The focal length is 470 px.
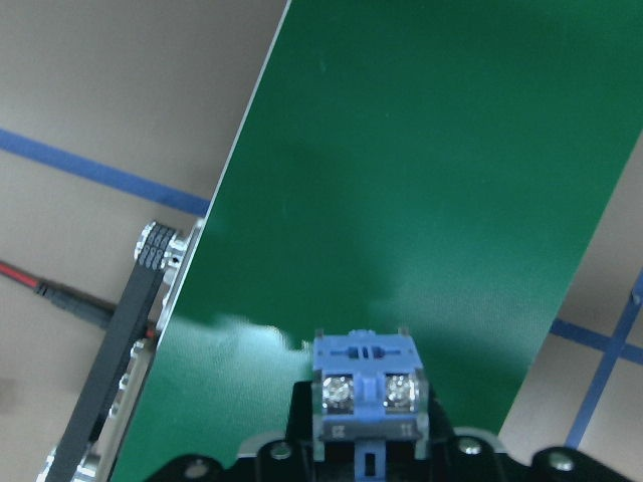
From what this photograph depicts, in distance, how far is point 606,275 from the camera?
0.900ft

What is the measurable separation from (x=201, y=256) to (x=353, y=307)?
0.06m

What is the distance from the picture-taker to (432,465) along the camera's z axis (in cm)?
10.6

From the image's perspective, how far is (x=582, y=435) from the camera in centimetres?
28.8

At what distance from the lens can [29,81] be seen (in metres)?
0.23

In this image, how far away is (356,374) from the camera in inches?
4.83

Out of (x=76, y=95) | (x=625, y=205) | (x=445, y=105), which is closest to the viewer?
(x=445, y=105)

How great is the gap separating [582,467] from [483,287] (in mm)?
95

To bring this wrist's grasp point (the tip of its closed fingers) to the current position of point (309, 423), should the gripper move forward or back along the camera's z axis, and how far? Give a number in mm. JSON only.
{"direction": "back", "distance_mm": 36}

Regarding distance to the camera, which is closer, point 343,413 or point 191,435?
point 343,413

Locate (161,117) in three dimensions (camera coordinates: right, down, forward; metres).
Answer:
(-0.084, -0.065, 0.241)

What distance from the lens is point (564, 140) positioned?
7.28 inches

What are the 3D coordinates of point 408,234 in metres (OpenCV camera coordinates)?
(0.034, -0.003, 0.187)

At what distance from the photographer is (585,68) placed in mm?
181

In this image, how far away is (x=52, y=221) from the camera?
24.4 centimetres

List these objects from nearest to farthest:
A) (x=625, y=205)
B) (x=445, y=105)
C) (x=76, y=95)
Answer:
(x=445, y=105) < (x=76, y=95) < (x=625, y=205)

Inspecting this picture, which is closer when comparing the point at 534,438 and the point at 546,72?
the point at 546,72

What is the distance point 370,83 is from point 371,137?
0.065 feet

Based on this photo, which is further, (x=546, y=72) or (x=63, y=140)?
(x=63, y=140)

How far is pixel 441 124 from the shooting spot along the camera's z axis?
0.595 feet

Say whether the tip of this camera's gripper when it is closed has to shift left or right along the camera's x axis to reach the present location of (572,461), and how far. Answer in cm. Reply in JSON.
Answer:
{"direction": "right", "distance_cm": 4.3}

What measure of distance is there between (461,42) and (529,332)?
12.0 centimetres

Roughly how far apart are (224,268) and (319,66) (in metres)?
0.09

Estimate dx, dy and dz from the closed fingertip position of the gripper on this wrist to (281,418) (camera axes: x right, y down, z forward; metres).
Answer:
(-0.030, 0.016, 0.034)

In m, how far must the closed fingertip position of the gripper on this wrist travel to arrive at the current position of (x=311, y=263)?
0.06

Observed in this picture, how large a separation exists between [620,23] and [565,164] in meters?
0.06

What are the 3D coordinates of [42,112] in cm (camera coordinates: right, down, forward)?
(-14.3, -6.6, 23.6)
